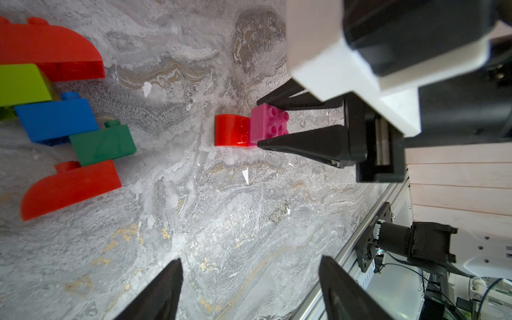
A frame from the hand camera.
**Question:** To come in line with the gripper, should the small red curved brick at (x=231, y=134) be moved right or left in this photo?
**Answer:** right

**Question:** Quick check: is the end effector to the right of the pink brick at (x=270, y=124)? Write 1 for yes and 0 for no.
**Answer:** 0

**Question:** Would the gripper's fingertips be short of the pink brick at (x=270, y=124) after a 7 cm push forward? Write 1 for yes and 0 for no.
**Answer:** 1

